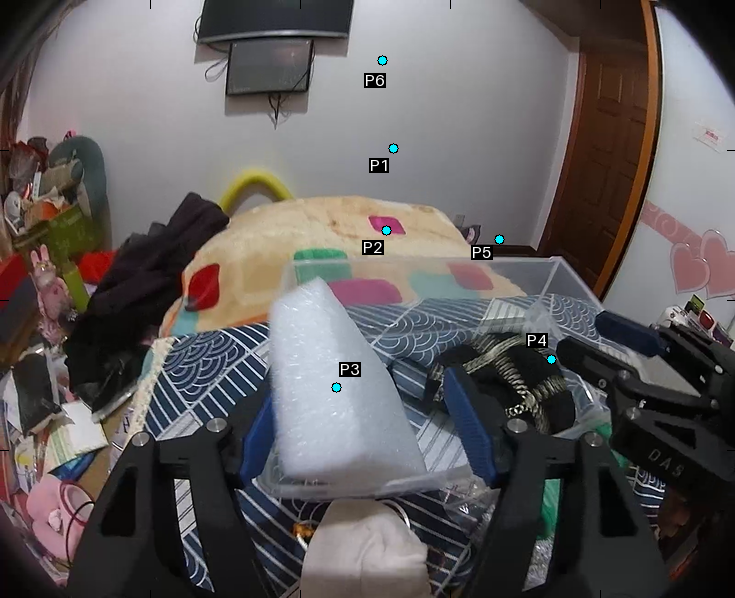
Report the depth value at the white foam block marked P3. It's about 0.088 m away.
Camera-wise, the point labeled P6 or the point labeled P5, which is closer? The point labeled P6 is the nearer one.
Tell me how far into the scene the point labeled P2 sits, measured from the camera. 0.704 m from the camera.
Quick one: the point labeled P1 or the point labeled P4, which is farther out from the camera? The point labeled P1, I'd say.
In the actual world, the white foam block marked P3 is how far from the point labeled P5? The distance is about 2.246 m.
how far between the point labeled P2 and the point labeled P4 About 0.567 m, straight-line.
